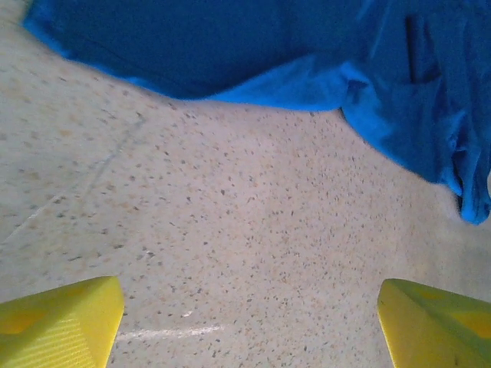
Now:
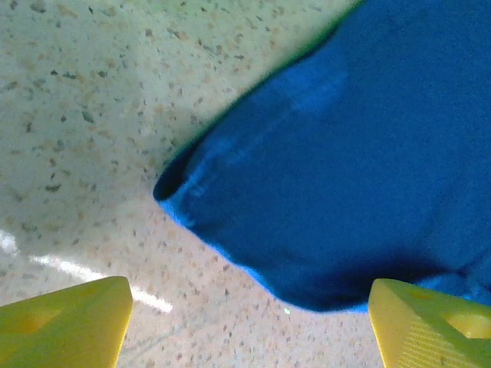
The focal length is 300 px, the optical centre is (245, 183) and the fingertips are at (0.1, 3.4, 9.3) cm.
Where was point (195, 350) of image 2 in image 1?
[143, 170]
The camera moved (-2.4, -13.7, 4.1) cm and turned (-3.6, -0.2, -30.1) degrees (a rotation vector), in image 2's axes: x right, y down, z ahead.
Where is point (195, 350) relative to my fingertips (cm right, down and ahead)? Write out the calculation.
In image 1: (143, 170)
Lens distortion: small
With the camera's turn undone = (143, 170) rotated by (3.6, 0.2, 30.1) degrees = (168, 102)
Shift in y = 102 - 350 = -248 px
Pixels from centre = 102 - 183 = -81 px
Depth = (focal length * move down - pixels from centre * move ahead) / shift = (300 * (-13.7) - (-81) * 4.1) / (-248) = (-4110 - (-332.1)) / (-248) = -3777.9 / (-248) = 15.2 cm
Right of the camera ≈ -2.6 cm
Down from the camera ≈ 8.6 cm
Offset = (right, down, depth) - fingertips = (-2.6, 8.6, 15.2) - (0.1, 3.4, 9.3) = (-2.7, 5.2, 5.9) cm
Would the fingertips close on that exact spot? no
